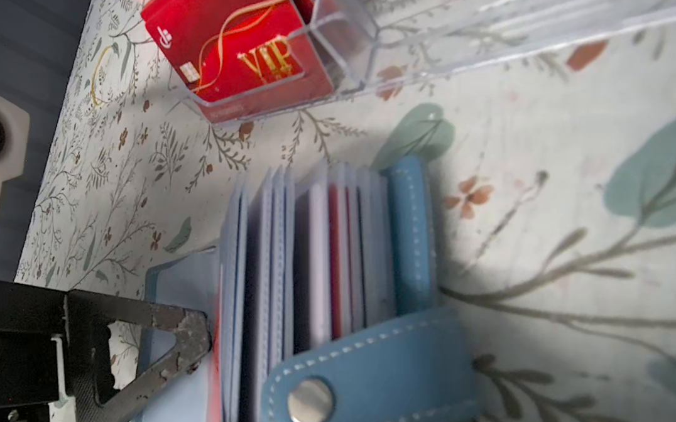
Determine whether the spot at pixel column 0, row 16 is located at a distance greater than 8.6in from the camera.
Yes
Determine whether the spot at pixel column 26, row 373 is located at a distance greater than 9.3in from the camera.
No
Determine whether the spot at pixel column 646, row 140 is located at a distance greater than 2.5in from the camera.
Yes
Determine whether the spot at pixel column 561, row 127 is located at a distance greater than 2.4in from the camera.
Yes
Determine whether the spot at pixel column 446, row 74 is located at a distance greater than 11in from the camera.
No
